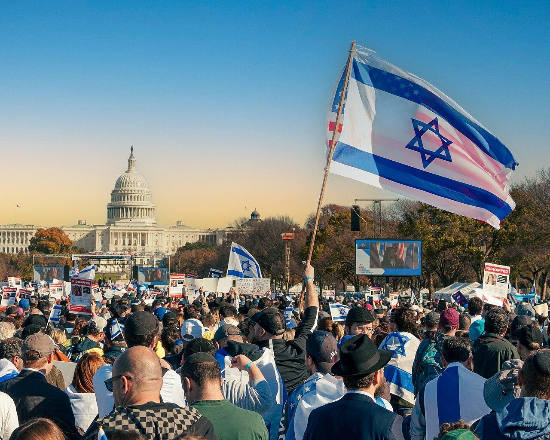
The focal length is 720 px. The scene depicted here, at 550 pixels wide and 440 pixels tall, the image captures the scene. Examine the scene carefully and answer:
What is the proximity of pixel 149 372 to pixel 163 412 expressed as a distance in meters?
0.27

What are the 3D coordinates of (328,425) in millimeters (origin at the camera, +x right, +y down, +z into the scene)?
(271, 1051, 3664)

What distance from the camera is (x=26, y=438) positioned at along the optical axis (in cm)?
304

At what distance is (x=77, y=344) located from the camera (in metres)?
7.86

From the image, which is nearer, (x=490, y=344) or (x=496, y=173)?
(x=490, y=344)

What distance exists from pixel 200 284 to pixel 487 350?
17.7 meters

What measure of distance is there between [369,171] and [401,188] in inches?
18.9

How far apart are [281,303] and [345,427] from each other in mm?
13436

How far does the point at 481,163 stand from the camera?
30.6ft

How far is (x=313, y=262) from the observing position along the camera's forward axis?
57156mm

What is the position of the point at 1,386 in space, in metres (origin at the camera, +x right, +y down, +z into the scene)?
(-1.87, 1.14, 4.91)

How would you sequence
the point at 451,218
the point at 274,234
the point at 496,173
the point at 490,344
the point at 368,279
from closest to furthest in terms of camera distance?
the point at 490,344 → the point at 496,173 → the point at 451,218 → the point at 368,279 → the point at 274,234

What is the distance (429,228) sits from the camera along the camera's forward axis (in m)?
42.5

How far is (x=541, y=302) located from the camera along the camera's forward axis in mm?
24141

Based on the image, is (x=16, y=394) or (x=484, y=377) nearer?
(x=16, y=394)

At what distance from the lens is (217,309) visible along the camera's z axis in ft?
43.3

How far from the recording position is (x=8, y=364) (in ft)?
18.5

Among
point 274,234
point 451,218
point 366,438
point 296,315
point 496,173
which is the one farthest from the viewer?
point 274,234

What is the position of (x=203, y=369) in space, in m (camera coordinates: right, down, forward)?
(-0.42, 0.87, 4.16)

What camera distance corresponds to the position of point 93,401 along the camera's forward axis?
16.9ft

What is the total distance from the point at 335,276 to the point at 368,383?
186ft

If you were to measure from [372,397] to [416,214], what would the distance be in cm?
4748
